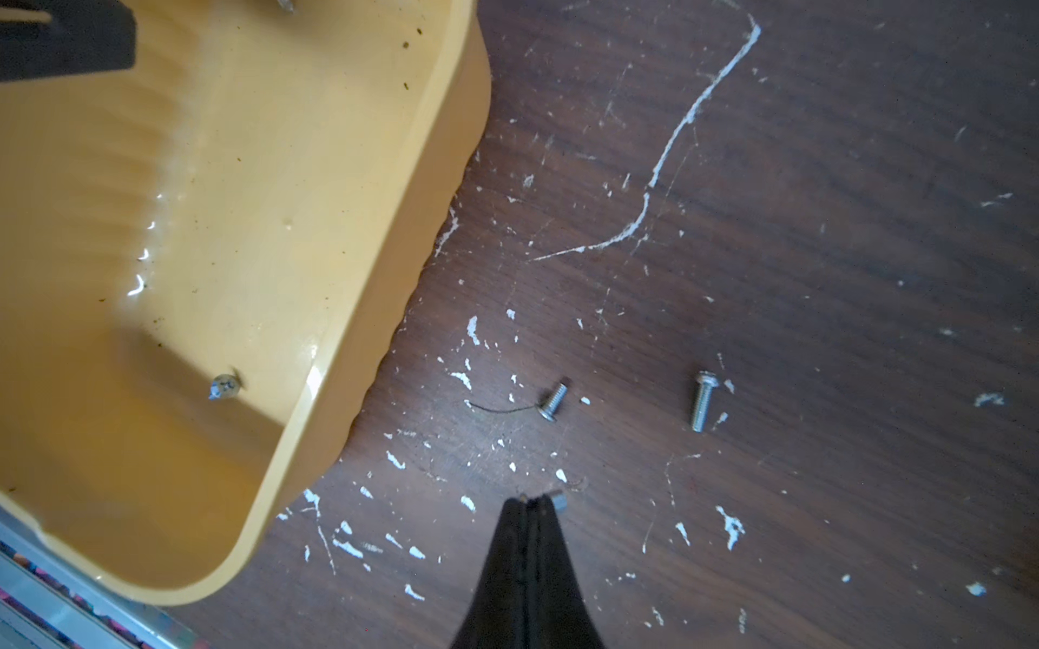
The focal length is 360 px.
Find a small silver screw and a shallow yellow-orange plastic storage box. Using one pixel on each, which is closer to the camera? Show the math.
Small silver screw: at (709, 382), depth ~ 15.0 cm
Shallow yellow-orange plastic storage box: at (229, 185), depth ~ 17.9 cm
Compare the depths: 15.0 < 17.9
Closer: small silver screw
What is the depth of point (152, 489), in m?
0.159
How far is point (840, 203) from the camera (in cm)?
14.3
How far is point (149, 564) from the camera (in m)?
0.134
